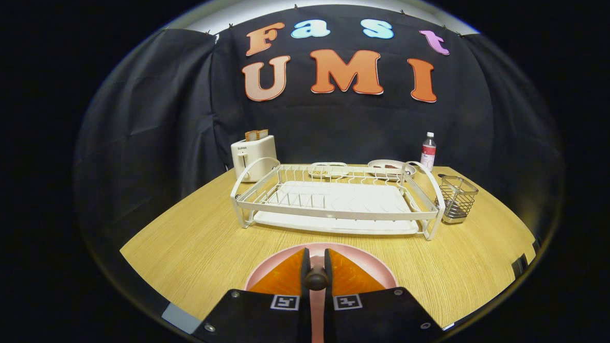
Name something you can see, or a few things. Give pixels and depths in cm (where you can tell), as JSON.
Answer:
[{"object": "worktop", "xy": [197, 241], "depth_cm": 27.1}, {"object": "pink plate", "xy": [373, 262], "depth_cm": 18.1}, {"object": "dark spoon", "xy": [316, 279]}]

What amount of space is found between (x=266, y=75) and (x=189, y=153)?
64.0 centimetres

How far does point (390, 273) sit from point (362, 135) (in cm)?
72.1

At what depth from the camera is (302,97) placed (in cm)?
75.4

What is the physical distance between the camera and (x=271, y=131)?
0.858 meters

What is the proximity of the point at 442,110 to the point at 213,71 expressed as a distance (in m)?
1.338

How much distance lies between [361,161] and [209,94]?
3.274ft

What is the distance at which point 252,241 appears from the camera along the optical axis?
283mm

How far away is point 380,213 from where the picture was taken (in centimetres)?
23.9

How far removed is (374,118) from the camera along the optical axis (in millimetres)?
718

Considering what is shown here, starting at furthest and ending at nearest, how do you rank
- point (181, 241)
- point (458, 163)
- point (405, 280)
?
point (458, 163), point (181, 241), point (405, 280)

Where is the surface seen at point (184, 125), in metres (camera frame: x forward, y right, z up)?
(0.744, -0.687, 0.312)

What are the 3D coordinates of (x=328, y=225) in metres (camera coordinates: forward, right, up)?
(0.307, 0.044, -0.118)

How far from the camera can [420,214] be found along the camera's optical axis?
218 millimetres

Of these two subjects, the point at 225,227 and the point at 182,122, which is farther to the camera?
the point at 182,122

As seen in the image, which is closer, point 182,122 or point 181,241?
point 181,241

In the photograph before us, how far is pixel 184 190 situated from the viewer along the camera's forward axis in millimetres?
809

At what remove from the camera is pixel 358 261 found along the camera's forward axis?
7.67 inches
